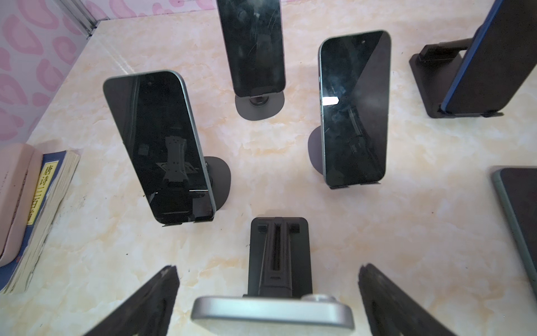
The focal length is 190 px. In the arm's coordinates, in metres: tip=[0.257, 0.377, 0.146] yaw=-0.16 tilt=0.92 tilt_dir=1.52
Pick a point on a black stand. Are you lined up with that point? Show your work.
Black stand: pixel (278, 256)
Going straight down, the gripper lands at: (277, 270)
Error right in the image ~ 0.000 m
Error up in the image ~ 0.010 m
Image right, in the arm's axes = (cos(yaw), sin(yaw)) = (cos(-0.16), sin(-0.16)) = (0.987, -0.159)
Image up, in the arm's axes = (-sin(yaw), cos(yaw)) = (0.159, 0.987)
Move = error right * image right + error up * image up = 0.000 * (0.987, -0.159) + 0.010 * (0.159, 0.987) = (0.002, 0.010) m
Target = tip + move = (0.257, 0.377) + (0.002, 0.010) = (0.259, 0.387) m
Length of the move = sqrt(0.002**2 + 0.010**2) = 0.010 m
Lined up (within 0.02 m)? 0.010 < 0.02, so yes
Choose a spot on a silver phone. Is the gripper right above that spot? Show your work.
Silver phone: pixel (272, 315)
Going straight down, the gripper lands at: (277, 270)
Error right in the image ~ 0.006 m (measured in the arm's xy plane; from this camera angle, the point appears left of the landing spot)
Error up in the image ~ -0.012 m
Image right, in the arm's axes = (cos(yaw), sin(yaw)) = (cos(-0.16), sin(-0.16)) = (0.987, -0.159)
Image up, in the arm's axes = (-sin(yaw), cos(yaw)) = (0.159, 0.987)
Move = error right * image right + error up * image up = 0.006 * (0.987, -0.159) + (-0.012) * (0.159, 0.987) = (0.004, -0.013) m
Target = tip + move = (0.257, 0.377) + (0.004, -0.013) = (0.261, 0.364) m
Length of the move = sqrt(0.004**2 + (-0.013)**2) = 0.014 m
Lined up (within 0.02 m)? 0.014 < 0.02, so yes
